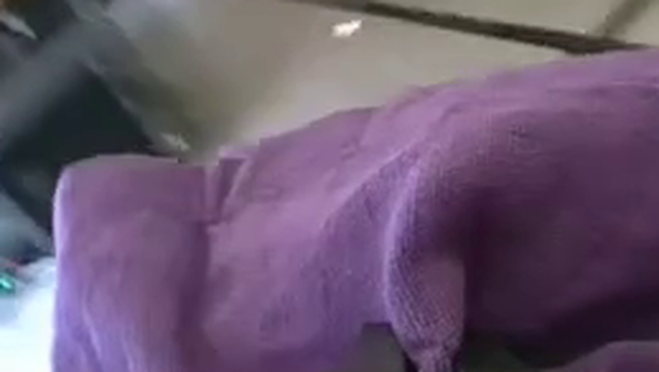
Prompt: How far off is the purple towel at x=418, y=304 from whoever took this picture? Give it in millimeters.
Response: The depth is 99 millimeters.

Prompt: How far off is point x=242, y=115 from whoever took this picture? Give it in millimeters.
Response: The depth is 2978 millimeters.

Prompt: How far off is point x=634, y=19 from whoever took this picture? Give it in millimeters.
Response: The depth is 2134 millimeters.

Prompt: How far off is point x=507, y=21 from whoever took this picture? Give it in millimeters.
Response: The depth is 2463 millimeters.

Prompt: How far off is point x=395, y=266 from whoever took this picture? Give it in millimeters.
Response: The depth is 102 millimeters.

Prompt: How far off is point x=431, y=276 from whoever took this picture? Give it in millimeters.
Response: The depth is 100 millimeters.

